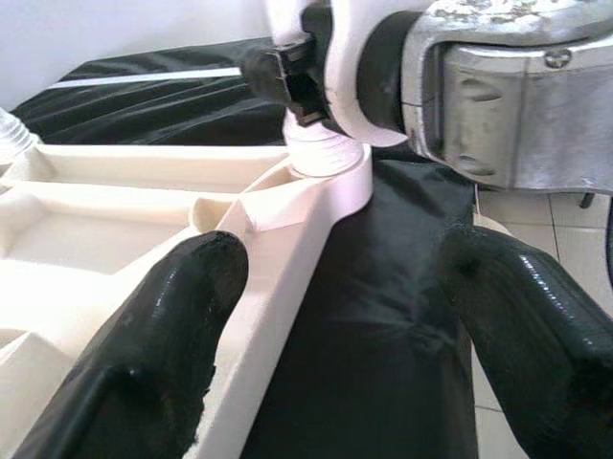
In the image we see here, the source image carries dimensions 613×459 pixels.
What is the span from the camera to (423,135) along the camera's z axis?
0.395 feet

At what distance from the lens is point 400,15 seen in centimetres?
12.3

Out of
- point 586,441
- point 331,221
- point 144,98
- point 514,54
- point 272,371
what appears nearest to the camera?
point 586,441

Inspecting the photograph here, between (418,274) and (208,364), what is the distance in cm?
18.6

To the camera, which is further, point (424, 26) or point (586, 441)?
point (424, 26)

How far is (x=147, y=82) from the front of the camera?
525 mm

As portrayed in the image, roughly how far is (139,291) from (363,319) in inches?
6.59

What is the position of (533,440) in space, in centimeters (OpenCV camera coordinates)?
(3.8, 3.6, 6.6)

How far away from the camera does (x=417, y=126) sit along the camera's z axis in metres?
0.12

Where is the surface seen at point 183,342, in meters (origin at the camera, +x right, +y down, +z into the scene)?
(-0.021, 0.018, 0.065)

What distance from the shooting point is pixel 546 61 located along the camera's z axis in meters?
0.09

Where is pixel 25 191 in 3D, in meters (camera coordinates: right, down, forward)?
(-0.238, -0.034, 0.321)

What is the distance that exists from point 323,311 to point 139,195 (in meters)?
0.15

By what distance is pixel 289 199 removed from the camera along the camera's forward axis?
0.23 meters

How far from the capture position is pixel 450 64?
0.10 meters

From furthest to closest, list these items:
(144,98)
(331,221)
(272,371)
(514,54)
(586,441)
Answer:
1. (144,98)
2. (331,221)
3. (272,371)
4. (514,54)
5. (586,441)

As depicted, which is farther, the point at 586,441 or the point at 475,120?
the point at 475,120

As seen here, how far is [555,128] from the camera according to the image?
9.5 cm

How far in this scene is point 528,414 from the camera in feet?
0.22

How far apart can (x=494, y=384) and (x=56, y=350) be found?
216 millimetres

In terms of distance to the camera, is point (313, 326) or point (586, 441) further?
point (313, 326)
